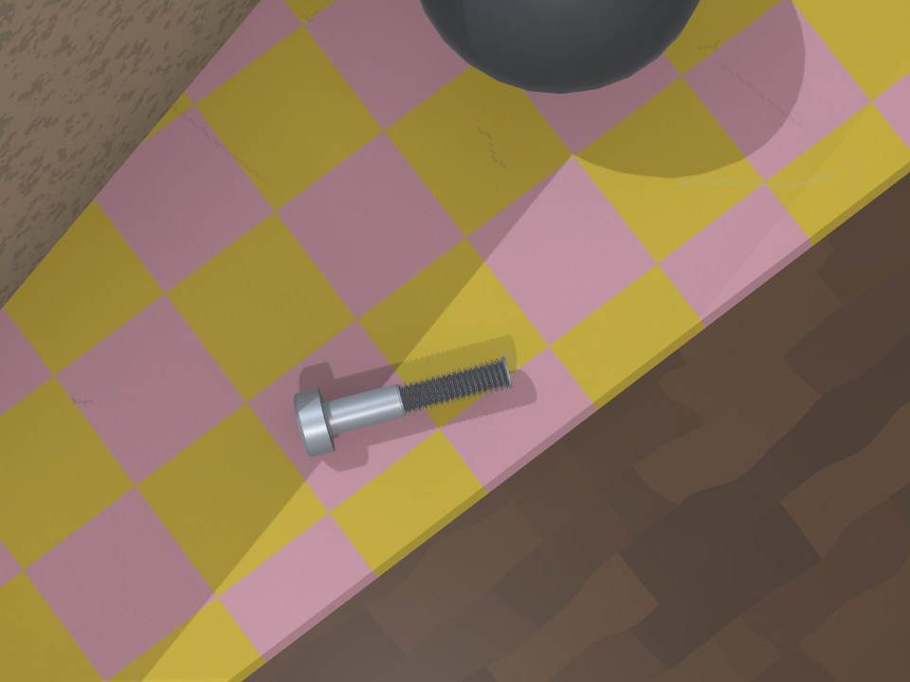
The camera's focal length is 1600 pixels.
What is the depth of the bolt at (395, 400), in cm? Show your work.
Actual span: about 4.9 cm
Opposite edges: (298, 426), (508, 371)
Span in pixels = sqrt((508 - 298)^2 + (426 - 371)^2) = 217 px
Distance from the camera = focal length * actual span / span in pixels = 1600 * 4.9 / 217 = 36.1 cm
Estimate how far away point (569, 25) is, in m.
0.326
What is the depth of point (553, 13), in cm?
32.4
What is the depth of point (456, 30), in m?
0.339
